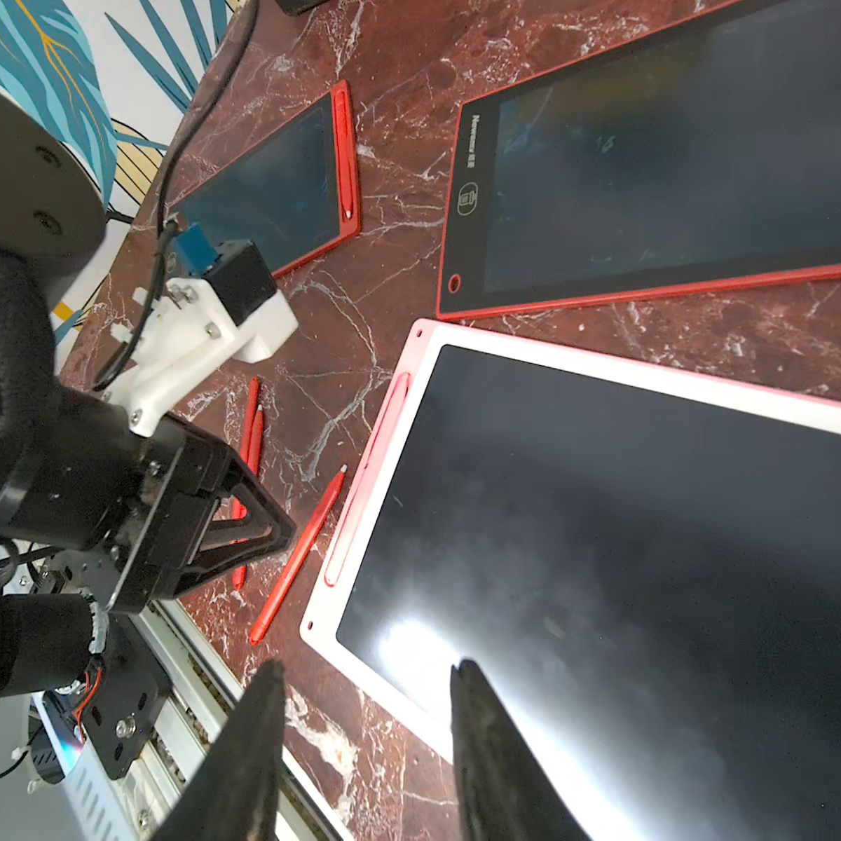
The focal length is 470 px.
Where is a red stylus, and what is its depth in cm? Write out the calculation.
Position in the image: (335, 486)
Edge pixels: (251, 643), (346, 466)
Span in pixels = √((346 - 251)² + (643 - 466)²) = 201 px
True span ≈ 11.8 cm
Distance = focal length · true span / span in pixels = 470 · 11.8 / 201 = 27.6 cm
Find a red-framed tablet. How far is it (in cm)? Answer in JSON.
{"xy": [783, 141], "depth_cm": 20.6}
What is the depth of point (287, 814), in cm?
25.7
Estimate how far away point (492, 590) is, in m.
0.223
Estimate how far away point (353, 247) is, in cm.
33.5
